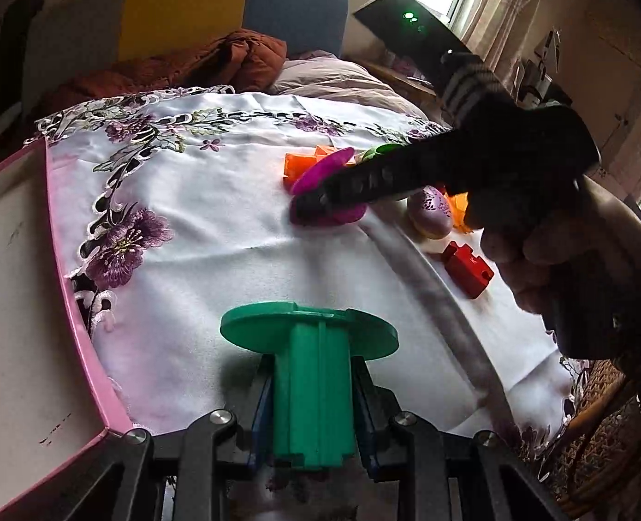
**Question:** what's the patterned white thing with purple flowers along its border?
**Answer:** It's a shiny white cloth with a floral border, spread over the work surface.

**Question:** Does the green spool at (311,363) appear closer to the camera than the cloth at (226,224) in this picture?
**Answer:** yes

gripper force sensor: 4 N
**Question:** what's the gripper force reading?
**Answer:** The gripper force sensor reads 4 N.

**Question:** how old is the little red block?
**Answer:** can't tell from a photo

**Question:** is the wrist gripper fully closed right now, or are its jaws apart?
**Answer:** jaws apart, around something

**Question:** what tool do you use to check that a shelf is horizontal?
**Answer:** a spirit level

